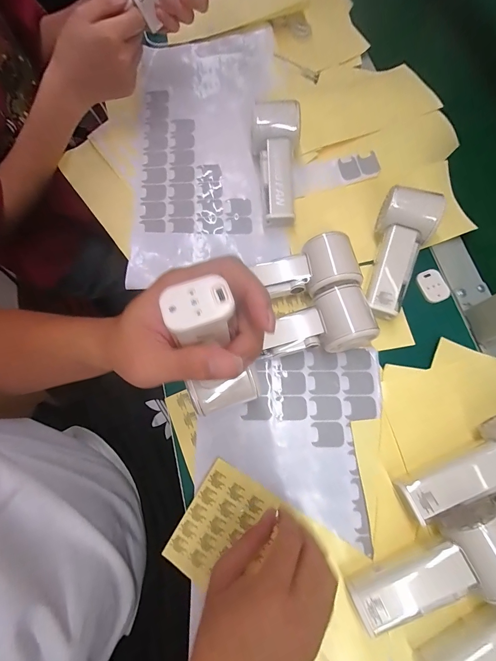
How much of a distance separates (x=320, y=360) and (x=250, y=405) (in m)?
0.091

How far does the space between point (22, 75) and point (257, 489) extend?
1.970 feet

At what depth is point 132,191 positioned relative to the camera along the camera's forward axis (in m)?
0.419

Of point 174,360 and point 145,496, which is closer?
point 174,360

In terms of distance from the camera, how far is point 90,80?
13.91 inches

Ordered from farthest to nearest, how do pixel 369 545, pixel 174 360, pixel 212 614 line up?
pixel 369 545 → pixel 212 614 → pixel 174 360

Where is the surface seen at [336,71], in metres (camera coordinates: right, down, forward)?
(0.131, -0.383, 0.470)

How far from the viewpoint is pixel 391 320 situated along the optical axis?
1.184 ft

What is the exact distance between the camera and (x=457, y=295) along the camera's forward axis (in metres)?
0.373

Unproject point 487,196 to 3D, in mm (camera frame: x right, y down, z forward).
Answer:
(326, -183, 434)

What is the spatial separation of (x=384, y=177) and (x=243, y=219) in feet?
0.611

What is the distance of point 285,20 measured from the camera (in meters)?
0.477

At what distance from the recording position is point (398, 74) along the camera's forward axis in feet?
1.482

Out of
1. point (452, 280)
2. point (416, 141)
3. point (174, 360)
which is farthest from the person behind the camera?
point (416, 141)

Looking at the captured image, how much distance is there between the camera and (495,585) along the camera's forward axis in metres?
0.253

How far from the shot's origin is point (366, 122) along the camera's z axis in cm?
43.1

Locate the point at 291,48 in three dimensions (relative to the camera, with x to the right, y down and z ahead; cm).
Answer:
(6.9, -44.8, 50.7)

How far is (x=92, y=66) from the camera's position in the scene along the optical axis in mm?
343

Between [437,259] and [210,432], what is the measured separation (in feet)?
1.099

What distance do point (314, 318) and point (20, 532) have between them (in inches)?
11.92

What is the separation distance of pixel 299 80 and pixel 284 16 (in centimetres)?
10.3

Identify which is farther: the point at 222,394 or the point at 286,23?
the point at 286,23

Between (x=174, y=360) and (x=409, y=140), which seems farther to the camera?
(x=409, y=140)
